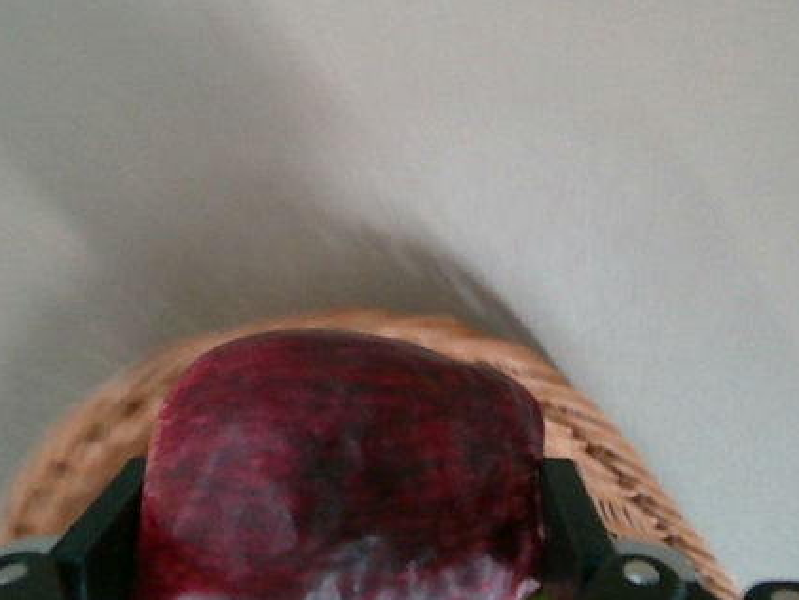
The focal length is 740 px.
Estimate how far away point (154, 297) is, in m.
0.28
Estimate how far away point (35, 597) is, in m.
0.10
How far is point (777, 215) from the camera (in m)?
0.30
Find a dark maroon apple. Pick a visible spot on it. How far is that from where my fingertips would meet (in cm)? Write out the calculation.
Where the fingertips would meet: at (350, 510), depth ≈ 16.4 cm
Dark maroon apple: at (342, 523), depth ≈ 11.8 cm
Forward = object depth - fingertip depth = 11.8 - 16.4 = -4.6 cm
Right of the fingertips ≈ 0.2 cm
Down from the fingertips ≈ -1.5 cm
Total distance = sqrt(forward^2 + right^2 + down^2) = sqrt((-4.6)^2 + 0.2^2 + (-1.5)^2) = 4.8 cm
